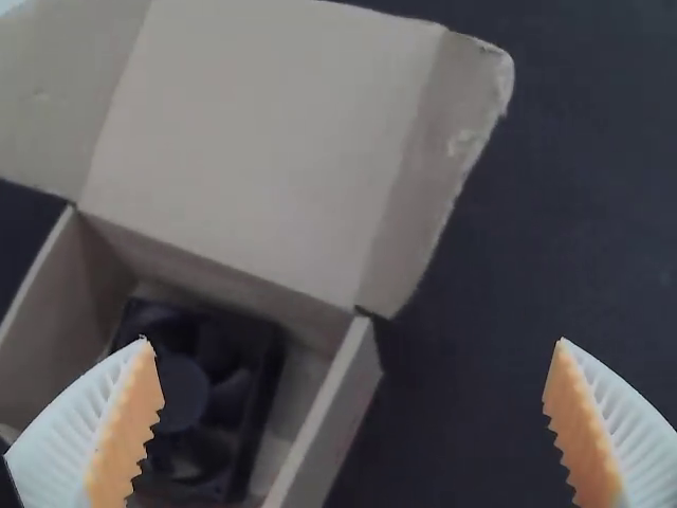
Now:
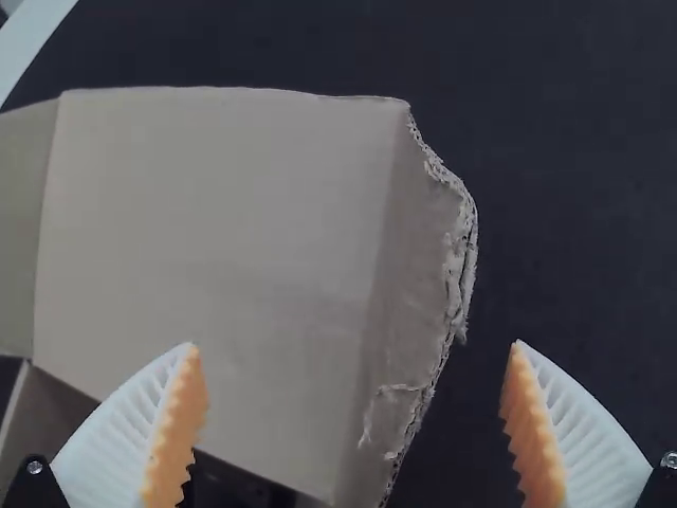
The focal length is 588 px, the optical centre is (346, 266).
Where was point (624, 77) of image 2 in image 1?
[586, 65]
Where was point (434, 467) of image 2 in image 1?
[404, 341]
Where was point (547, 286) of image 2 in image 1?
[506, 210]
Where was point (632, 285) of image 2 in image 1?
[576, 219]
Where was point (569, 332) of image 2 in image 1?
[522, 247]
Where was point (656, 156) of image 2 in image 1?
[606, 127]
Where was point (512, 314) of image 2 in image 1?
[476, 227]
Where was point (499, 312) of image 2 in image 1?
[465, 225]
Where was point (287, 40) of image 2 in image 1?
out of view
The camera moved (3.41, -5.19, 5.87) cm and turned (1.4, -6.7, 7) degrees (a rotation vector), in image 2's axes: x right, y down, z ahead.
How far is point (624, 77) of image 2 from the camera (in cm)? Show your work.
In image 1: (586, 65)
Lens distortion: too large to triangulate
Depth ≈ 33.2 cm
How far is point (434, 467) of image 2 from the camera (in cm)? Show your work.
In image 1: (404, 341)
Lens distortion: too large to triangulate
Depth ≈ 26.0 cm
